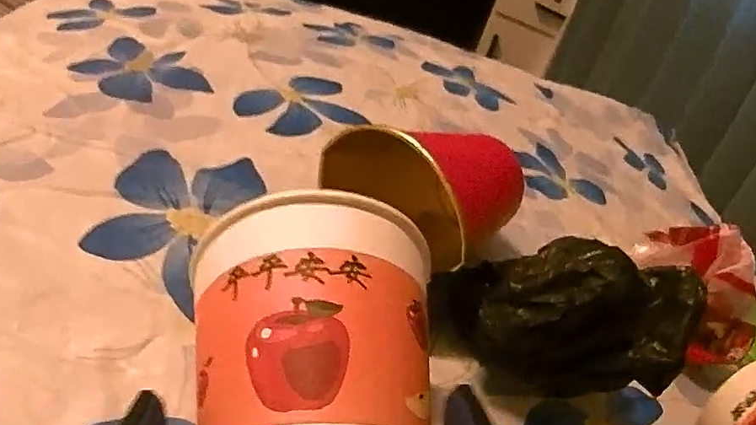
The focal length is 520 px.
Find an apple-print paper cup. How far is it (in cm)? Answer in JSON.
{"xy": [309, 283], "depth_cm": 11.9}
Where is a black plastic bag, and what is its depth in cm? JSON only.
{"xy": [571, 317], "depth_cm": 15.7}
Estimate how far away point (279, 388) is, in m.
0.106
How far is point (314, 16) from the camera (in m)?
0.531
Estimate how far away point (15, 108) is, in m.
0.258
